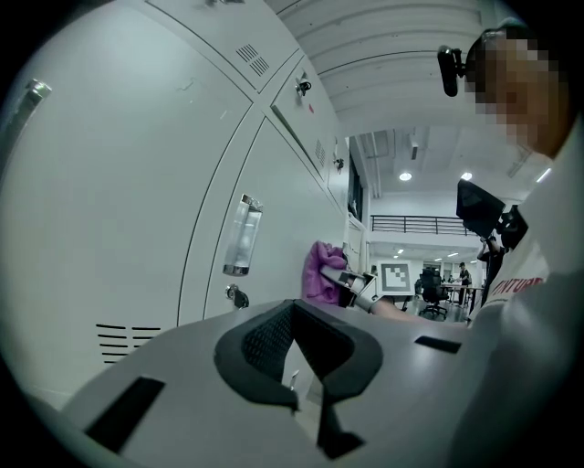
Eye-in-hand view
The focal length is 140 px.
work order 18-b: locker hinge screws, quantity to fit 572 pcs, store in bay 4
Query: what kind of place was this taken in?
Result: an indoor office or workshop space
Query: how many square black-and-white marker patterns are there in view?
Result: one
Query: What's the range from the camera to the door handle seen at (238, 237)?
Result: Around 176 mm.
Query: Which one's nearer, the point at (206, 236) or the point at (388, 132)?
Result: The point at (206, 236) is closest.
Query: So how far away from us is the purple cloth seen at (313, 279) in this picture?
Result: About 296 mm.
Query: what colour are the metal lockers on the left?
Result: white or light grey
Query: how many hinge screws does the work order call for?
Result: the work order calls for 572 pcs of hinge screws.
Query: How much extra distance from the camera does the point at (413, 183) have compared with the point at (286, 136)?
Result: I'd say 4077 mm.
